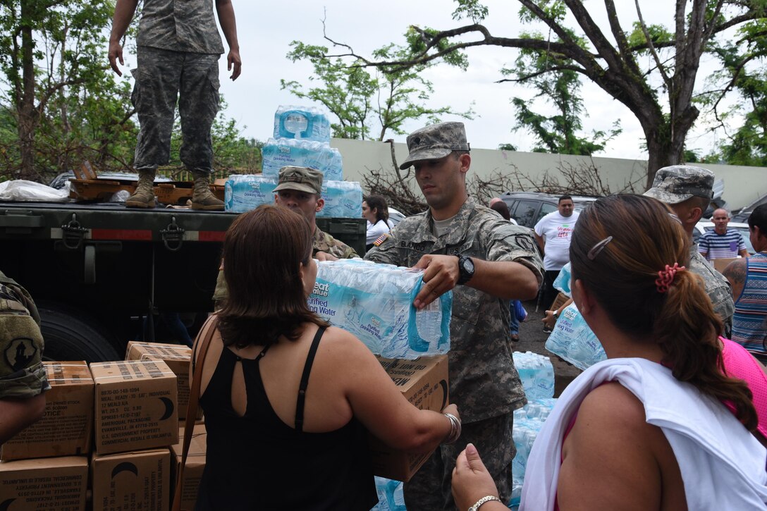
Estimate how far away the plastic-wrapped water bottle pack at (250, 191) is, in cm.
454.7
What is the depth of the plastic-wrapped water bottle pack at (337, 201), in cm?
478.5
